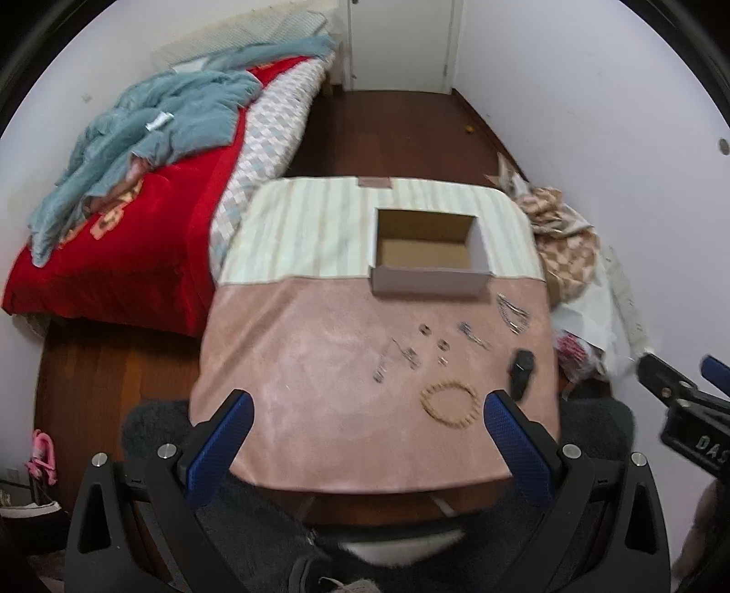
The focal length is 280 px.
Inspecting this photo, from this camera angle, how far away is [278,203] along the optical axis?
1.766 ft

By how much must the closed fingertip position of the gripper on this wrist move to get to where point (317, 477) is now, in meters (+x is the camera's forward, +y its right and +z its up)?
(0.187, -0.065, -0.186)

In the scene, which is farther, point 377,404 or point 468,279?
point 468,279

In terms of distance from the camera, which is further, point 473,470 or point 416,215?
point 416,215

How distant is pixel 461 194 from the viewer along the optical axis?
550 mm

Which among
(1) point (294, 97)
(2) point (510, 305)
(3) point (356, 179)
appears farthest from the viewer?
(1) point (294, 97)

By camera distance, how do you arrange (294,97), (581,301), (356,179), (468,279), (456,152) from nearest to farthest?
(468,279)
(356,179)
(581,301)
(294,97)
(456,152)

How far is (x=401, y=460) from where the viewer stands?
0.329 m

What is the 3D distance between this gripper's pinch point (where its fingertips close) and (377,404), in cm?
25.3

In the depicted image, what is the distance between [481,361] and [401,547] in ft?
0.990

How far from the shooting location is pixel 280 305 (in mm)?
430

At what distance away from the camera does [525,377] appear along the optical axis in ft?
1.099

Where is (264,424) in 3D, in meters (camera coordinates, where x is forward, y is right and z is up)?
(0.348, -0.142, -0.160)

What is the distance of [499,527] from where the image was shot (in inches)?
9.53

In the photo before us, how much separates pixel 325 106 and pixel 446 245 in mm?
1932

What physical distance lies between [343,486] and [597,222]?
1130 mm

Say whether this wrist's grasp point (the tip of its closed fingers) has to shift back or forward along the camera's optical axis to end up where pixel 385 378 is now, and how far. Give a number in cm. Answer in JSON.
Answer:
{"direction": "forward", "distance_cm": 25.1}

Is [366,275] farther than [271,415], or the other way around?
[366,275]

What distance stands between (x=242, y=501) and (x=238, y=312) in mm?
291

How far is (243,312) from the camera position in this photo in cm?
42.5

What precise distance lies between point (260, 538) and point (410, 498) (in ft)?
1.905

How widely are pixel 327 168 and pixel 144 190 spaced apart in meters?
0.970

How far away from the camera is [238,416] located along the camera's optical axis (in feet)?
0.317

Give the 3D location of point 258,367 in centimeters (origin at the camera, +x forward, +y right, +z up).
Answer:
(38.6, -16.0, -8.5)

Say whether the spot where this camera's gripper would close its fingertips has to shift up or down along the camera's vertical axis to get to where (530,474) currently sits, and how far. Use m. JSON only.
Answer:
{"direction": "down", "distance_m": 0.018}

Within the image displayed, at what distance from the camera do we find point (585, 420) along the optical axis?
0.973ft

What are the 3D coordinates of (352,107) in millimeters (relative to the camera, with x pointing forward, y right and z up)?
(1685, -106, 1506)
